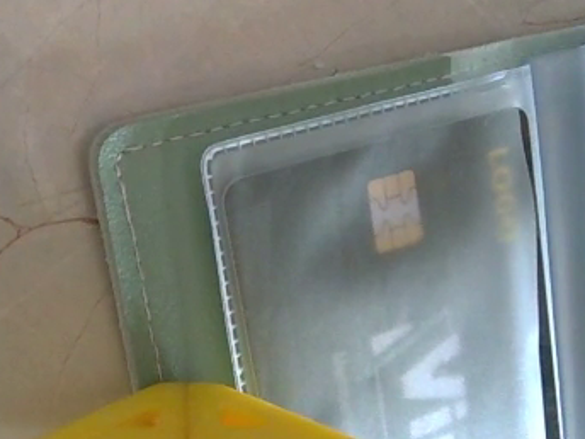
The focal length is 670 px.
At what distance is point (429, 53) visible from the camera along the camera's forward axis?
0.112 meters

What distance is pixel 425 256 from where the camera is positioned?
108 millimetres

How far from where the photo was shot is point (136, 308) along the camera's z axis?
0.089 meters

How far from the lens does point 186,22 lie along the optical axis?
89 millimetres

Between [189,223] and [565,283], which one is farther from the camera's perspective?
[565,283]

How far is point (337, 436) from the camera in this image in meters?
0.077

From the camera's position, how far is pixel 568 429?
0.425 ft

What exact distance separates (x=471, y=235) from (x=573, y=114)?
29 mm

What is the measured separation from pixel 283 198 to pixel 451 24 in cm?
4.4

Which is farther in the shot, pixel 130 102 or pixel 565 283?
pixel 565 283

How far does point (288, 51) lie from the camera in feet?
0.322

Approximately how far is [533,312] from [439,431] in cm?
2.6

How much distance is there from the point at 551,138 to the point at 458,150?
20 millimetres

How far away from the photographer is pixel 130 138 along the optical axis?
86mm

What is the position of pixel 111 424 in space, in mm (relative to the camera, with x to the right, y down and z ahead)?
(-21, 24, 76)

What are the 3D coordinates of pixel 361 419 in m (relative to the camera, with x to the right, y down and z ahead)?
(0.010, 0.030, 0.106)
